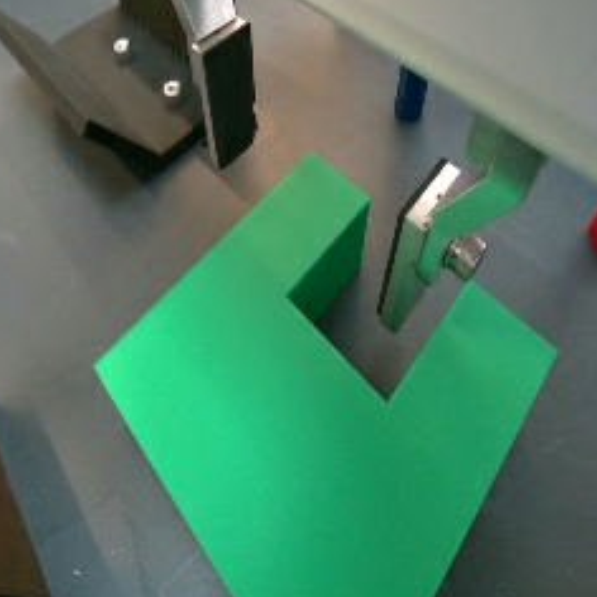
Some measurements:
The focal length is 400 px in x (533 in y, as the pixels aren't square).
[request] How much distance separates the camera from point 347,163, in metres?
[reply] 0.20 metres
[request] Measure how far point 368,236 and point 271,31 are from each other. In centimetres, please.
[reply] 14 centimetres
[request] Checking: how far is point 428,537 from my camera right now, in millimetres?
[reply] 97 millimetres
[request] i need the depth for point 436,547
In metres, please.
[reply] 0.10 metres
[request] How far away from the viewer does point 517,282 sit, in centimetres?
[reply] 17 centimetres
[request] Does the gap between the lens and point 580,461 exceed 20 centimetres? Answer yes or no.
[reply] no
